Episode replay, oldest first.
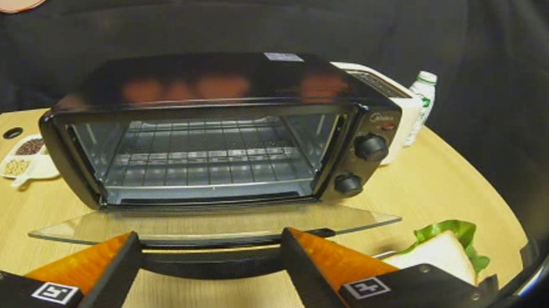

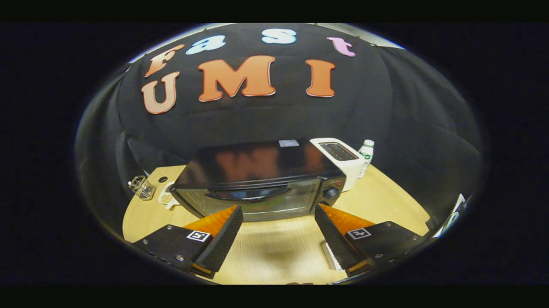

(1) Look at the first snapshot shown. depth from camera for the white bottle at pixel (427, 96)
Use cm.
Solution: I'd say 49.4 cm.
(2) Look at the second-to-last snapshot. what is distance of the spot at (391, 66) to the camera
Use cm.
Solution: 86.9 cm, roughly.
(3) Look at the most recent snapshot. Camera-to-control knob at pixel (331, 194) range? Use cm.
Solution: Roughly 26.9 cm.
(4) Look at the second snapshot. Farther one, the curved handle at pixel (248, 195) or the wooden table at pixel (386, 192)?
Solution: The wooden table is further away.
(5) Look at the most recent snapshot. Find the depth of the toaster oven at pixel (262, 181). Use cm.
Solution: Estimated at 24.8 cm.
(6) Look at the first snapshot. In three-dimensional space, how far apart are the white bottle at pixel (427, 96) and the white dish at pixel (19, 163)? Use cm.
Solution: I'd say 83.2 cm.
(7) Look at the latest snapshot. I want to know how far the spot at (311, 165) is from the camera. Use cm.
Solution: Roughly 29.1 cm from the viewpoint.
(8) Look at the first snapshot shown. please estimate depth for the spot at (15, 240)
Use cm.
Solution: That's 24.1 cm.
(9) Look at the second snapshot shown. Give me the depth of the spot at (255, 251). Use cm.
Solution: About 26.8 cm from the camera.
